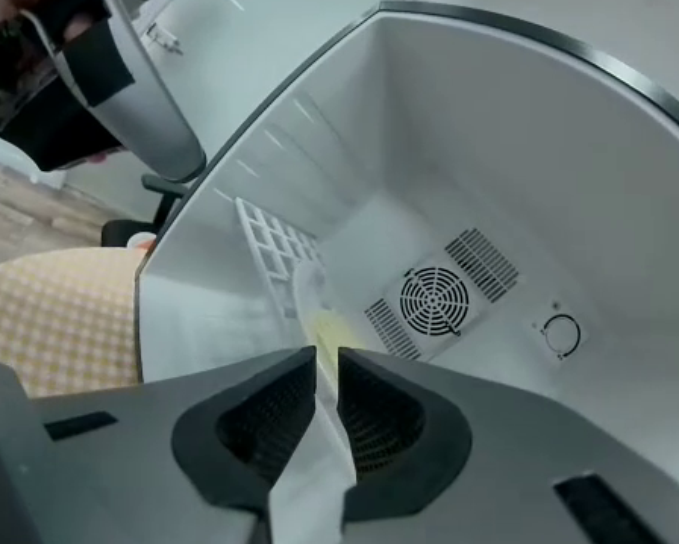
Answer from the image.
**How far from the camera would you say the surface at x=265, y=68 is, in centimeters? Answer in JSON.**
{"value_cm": 91.2}

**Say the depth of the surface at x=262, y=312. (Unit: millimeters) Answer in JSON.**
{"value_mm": 390}

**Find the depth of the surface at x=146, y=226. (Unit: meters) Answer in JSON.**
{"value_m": 0.664}

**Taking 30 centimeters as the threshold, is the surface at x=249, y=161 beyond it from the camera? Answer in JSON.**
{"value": false}

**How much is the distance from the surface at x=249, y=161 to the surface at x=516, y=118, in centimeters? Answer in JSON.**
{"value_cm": 23.4}

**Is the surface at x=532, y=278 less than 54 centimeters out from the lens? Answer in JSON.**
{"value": true}

